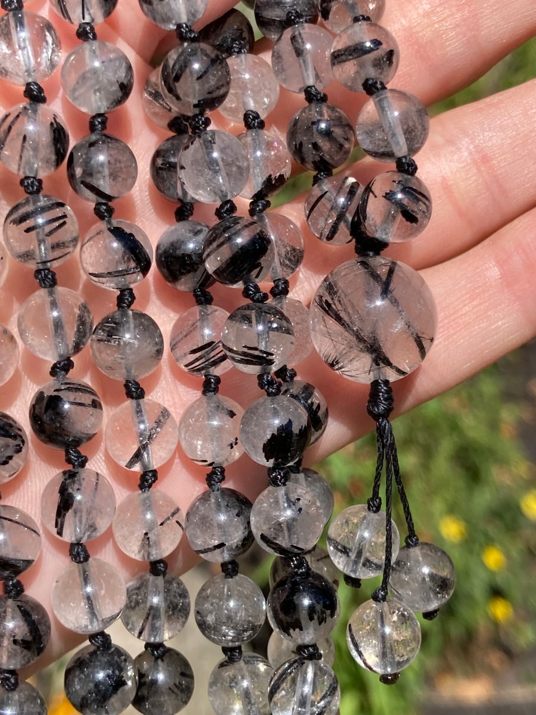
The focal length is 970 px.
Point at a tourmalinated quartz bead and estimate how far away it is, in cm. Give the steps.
Location: (372, 319)
Opposite edges: (314, 343), (432, 296)
Size in pixels = √((432 - 314)² + (343 - 296)²) = 127 px
Real size ≈ 1.4 cm
Depth = focal length × real size / size in pixels = 970 × 1.4 / 127 = 10.7 cm
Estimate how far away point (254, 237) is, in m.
0.108
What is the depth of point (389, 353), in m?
0.109
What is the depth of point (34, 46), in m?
0.113
